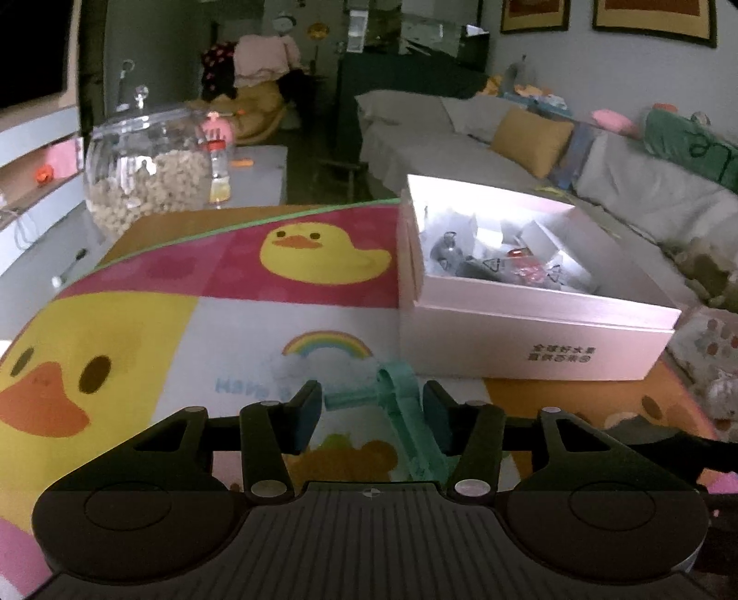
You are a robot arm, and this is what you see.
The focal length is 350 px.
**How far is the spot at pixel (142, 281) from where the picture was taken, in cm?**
24.4 cm

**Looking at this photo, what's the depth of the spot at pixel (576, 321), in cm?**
17.6 cm

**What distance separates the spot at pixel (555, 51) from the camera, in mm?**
1246 mm

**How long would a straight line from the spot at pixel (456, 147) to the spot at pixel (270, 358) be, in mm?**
1373 mm

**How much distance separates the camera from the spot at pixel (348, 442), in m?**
0.162 m

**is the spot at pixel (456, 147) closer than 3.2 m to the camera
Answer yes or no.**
Yes

